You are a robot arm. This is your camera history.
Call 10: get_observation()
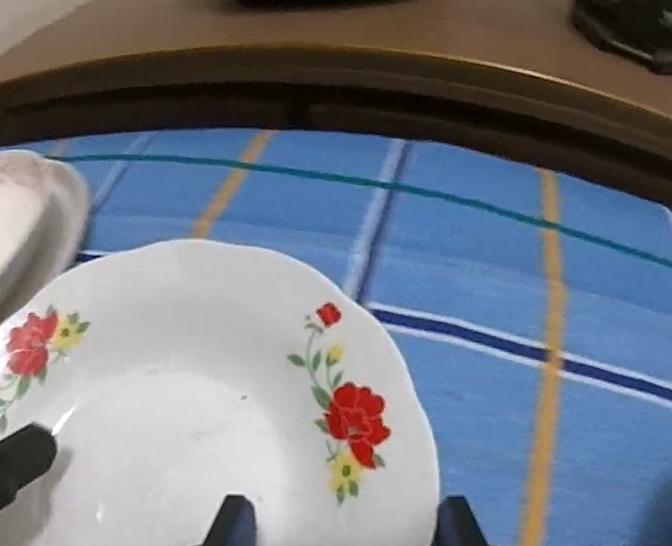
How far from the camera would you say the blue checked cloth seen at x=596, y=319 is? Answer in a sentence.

Its depth is about 17.8cm.

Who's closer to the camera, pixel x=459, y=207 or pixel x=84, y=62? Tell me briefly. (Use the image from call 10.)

Looks like pixel x=459, y=207.

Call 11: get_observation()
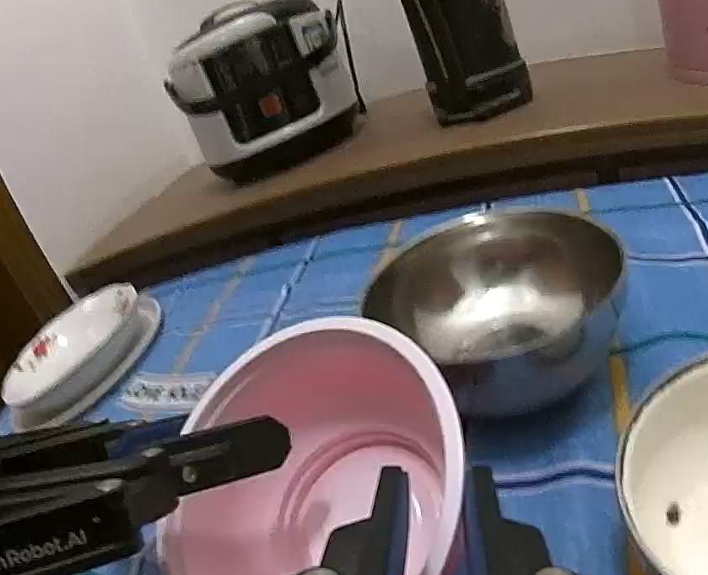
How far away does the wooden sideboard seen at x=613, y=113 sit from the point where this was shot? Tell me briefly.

Around 40.5cm.

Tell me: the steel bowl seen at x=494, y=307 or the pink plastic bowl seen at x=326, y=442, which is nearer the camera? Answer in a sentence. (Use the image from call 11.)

The closer one is the pink plastic bowl.

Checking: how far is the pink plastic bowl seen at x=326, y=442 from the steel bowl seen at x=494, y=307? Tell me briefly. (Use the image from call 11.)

Roughly 13.0cm.

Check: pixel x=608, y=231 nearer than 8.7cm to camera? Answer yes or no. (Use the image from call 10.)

no

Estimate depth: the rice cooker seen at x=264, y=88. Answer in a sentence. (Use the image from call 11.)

The camera is 54.1cm from the rice cooker seen at x=264, y=88.

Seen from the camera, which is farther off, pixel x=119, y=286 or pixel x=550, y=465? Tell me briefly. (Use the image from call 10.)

pixel x=119, y=286

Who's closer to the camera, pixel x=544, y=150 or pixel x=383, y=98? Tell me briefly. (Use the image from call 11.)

Looks like pixel x=544, y=150.

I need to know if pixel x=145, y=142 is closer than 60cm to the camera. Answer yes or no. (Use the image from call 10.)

yes

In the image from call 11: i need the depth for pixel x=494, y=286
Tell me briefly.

Roughly 27.4cm from the viewpoint.

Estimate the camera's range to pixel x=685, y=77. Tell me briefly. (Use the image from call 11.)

Approximately 43.6cm.

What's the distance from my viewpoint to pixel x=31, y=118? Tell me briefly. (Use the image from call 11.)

Somewhere near 63.8cm.

